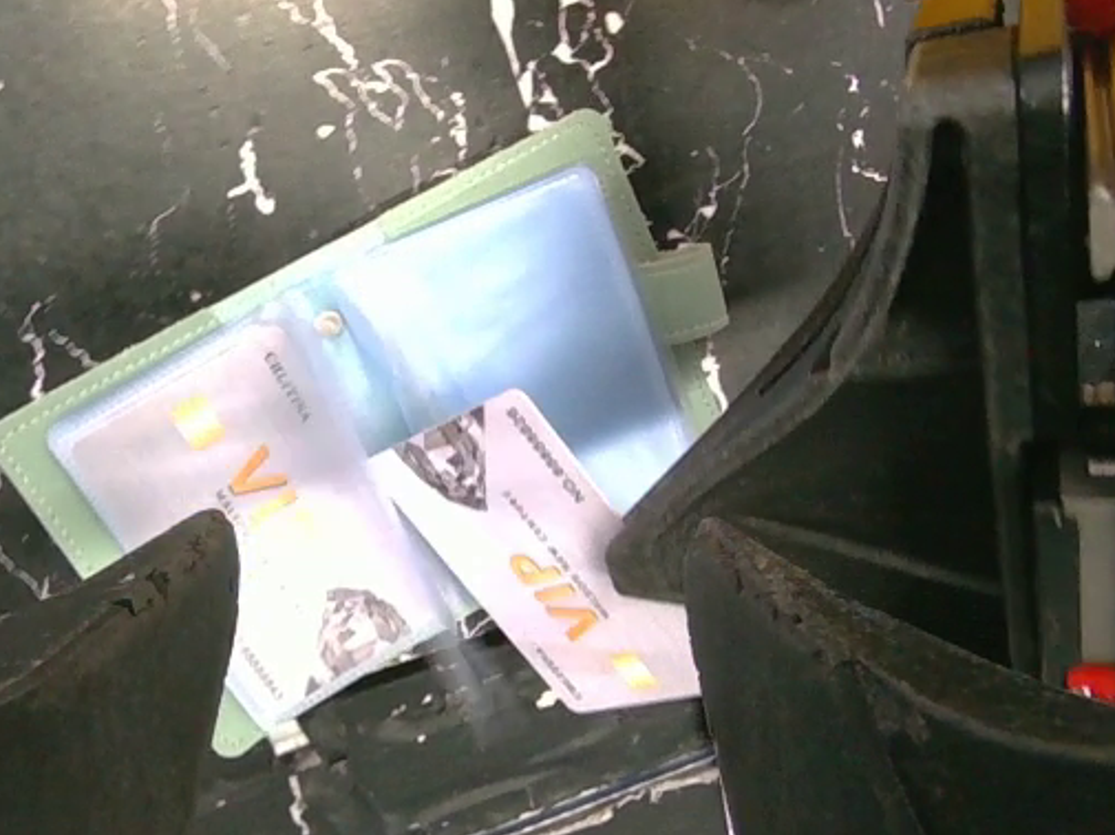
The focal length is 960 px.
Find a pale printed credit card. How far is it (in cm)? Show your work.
Location: (486, 482)
Edges: (443, 425), (649, 701)
Size in the image = √((649 - 443)² + (701 - 425)²) = 344 px
Physical size ≈ 8.2 cm
Depth = focal length · physical size / size in the image = 960 · 8.2 / 344 = 22.9 cm
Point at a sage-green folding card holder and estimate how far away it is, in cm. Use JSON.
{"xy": [674, 272], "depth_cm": 23.1}
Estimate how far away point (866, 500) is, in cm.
15.2
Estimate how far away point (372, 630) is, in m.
0.241
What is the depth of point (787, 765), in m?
0.104
